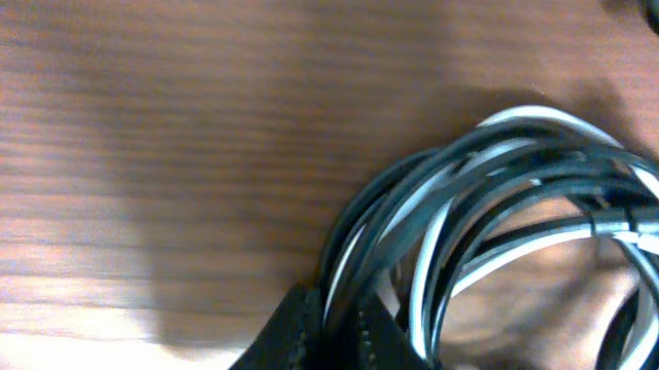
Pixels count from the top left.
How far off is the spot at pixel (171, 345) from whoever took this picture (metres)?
0.095 metres.
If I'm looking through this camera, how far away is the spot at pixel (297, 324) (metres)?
0.070 metres.
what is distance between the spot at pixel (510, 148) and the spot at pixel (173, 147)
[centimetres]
9.0 centimetres.
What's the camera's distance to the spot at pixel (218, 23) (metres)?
0.085 metres.
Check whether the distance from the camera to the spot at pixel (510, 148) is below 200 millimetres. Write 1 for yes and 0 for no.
1
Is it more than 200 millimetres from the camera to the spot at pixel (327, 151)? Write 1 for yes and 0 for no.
0
